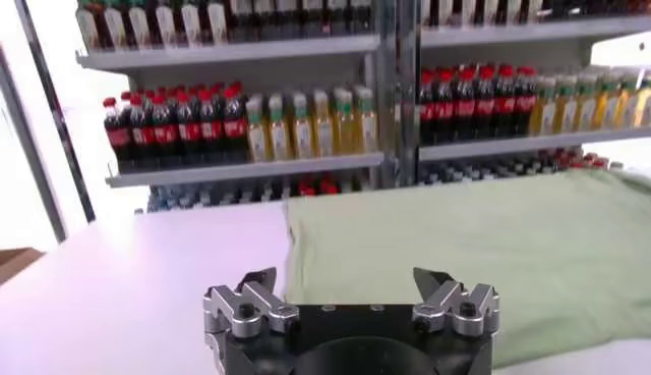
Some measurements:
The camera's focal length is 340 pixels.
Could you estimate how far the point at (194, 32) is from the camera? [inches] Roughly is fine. 38in
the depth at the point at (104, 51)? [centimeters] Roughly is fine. 98cm
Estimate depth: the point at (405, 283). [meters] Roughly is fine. 0.35m
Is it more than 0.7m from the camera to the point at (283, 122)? Yes
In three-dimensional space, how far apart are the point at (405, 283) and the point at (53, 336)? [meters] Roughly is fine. 0.34m
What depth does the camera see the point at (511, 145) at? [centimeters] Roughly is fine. 113cm
